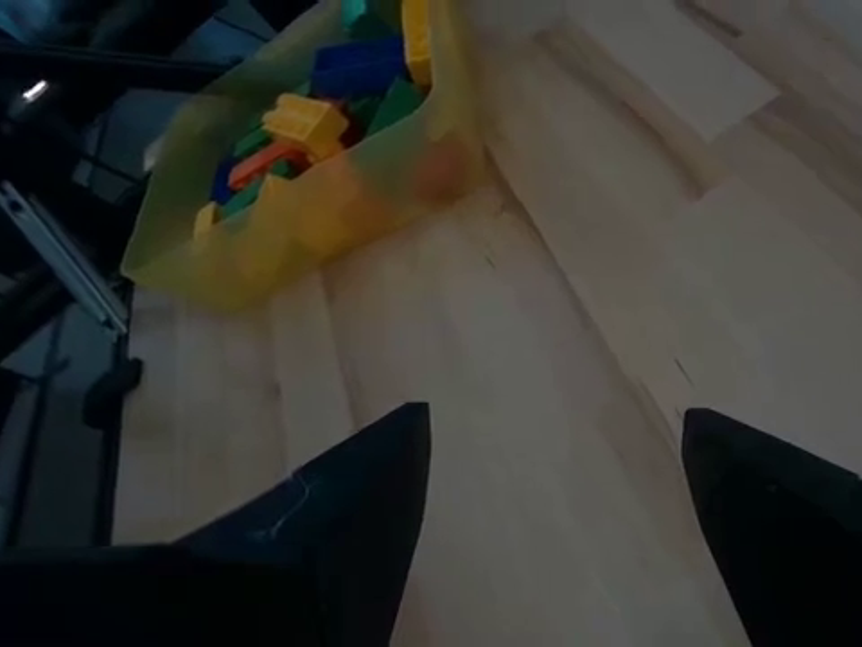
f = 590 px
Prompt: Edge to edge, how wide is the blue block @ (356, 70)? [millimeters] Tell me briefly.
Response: Edge to edge, the blue block @ (356, 70) spans 35 mm.

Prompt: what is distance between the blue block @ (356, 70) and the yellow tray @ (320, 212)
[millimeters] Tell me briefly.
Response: The blue block @ (356, 70) and the yellow tray @ (320, 212) sit about 108 mm from each other.

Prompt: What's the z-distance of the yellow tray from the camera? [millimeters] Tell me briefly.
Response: From where the picture was taken, the yellow tray is about 355 mm away.

